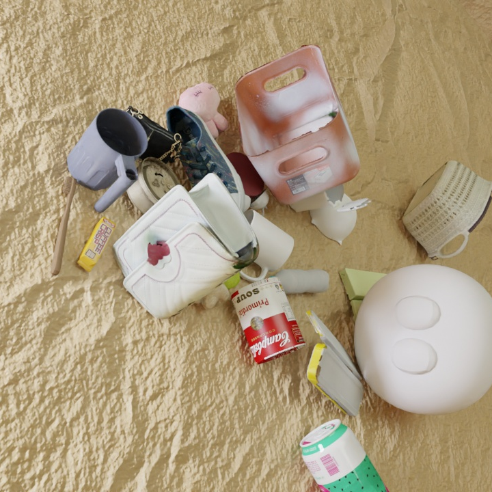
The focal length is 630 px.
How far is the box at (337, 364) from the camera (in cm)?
104.5
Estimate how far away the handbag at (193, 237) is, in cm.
88.2
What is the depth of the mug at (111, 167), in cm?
92.9
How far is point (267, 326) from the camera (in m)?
0.964
